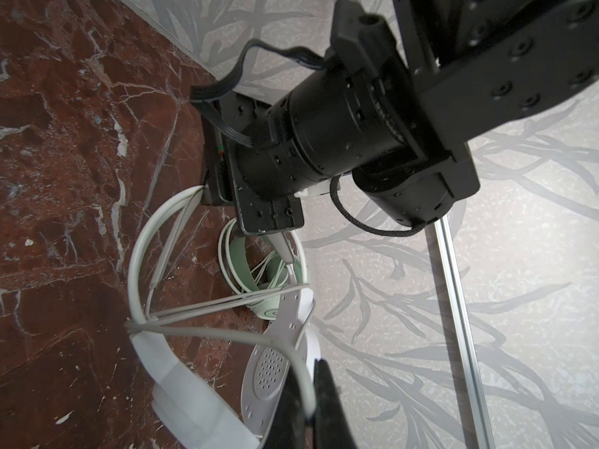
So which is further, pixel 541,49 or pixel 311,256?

I'd go with pixel 311,256.

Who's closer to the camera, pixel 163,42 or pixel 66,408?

The closer one is pixel 66,408.

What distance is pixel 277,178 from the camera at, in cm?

16.7 cm or so.

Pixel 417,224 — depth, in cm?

Somewhere near 19.1 cm.

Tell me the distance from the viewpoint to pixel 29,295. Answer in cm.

About 25.0 cm.

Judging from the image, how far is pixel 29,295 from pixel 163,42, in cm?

I'd say 41.4 cm.

